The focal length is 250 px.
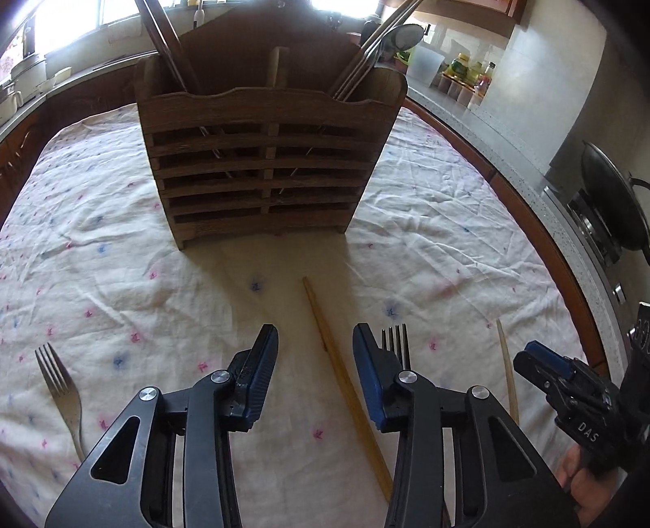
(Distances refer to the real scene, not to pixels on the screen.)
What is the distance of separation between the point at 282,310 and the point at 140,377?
0.341 feet

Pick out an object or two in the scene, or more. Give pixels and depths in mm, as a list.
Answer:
- darker chopstick [345,390]: 139 mm
- wooden holder [263,163]: 137 mm

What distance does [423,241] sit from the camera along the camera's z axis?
230 millimetres

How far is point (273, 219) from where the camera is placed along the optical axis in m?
0.18

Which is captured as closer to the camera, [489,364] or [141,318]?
[141,318]

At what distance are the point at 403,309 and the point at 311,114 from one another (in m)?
0.15

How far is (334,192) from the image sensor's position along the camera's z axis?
6.89 inches

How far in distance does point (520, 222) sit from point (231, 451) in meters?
0.55

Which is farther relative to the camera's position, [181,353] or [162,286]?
[162,286]

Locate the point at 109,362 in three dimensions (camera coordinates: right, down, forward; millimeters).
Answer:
(-129, 61, 112)

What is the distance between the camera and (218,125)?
10.8 centimetres

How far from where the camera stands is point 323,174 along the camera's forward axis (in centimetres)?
16.0

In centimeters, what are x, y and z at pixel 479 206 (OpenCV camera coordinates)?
(24.7, -8.9, 30.4)

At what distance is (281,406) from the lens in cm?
12.7

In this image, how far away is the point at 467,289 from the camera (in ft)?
0.68

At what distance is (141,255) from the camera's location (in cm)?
16.0

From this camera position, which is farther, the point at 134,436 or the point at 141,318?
the point at 141,318

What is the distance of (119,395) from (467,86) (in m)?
1.18
